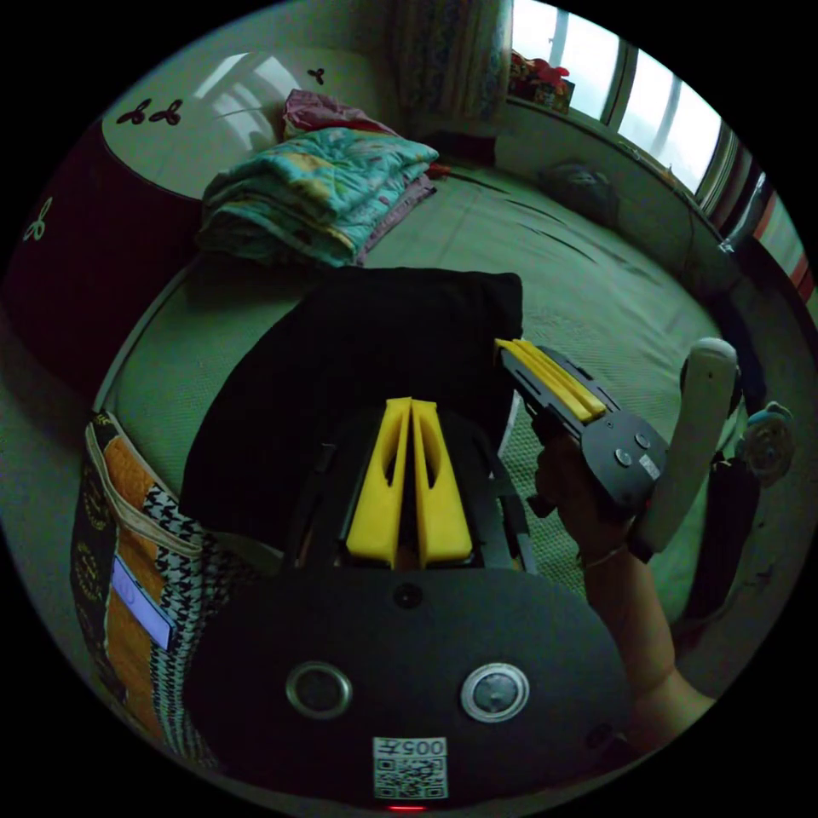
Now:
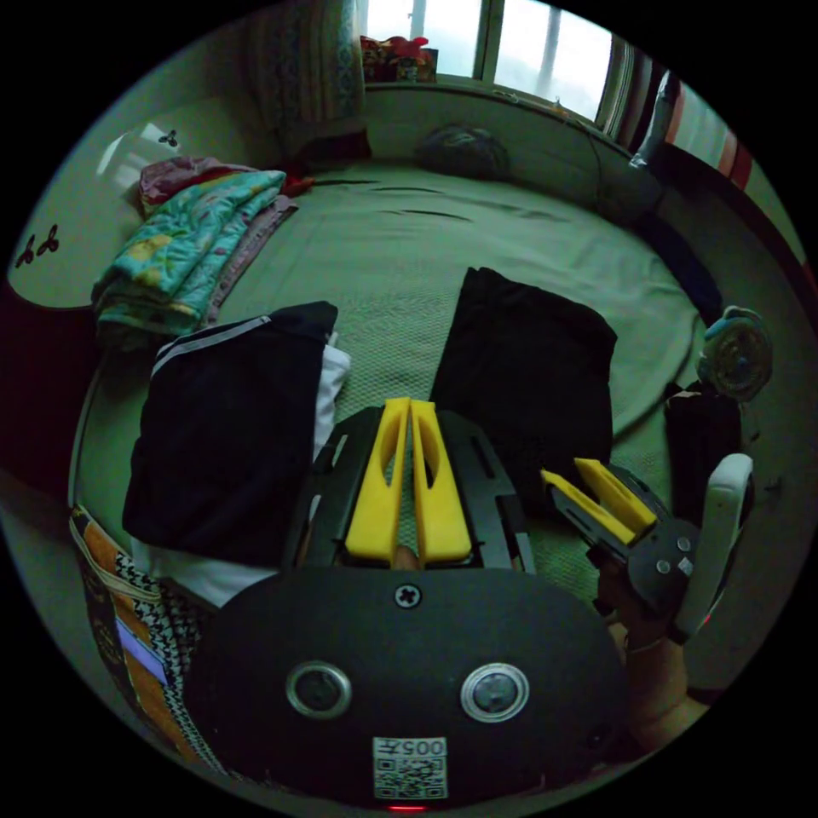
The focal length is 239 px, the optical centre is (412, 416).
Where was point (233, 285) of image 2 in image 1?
[379, 240]
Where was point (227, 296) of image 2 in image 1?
[373, 248]
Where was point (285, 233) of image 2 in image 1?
[428, 210]
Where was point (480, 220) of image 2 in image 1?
[600, 263]
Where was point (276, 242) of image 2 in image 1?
[421, 215]
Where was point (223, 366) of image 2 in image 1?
[431, 314]
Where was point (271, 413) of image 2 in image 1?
[482, 380]
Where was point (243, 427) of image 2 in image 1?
[449, 383]
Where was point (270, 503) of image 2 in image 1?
hidden
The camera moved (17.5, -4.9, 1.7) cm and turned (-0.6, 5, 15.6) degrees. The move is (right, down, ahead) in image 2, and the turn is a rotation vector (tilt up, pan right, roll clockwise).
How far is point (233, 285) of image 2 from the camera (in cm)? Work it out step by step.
In image 1: (379, 240)
Lens distortion: too large to triangulate
Estimated depth ≈ 36.1 cm
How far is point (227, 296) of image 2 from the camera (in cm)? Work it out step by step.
In image 1: (373, 248)
Lens distortion: too large to triangulate
Estimated depth ≈ 35.3 cm
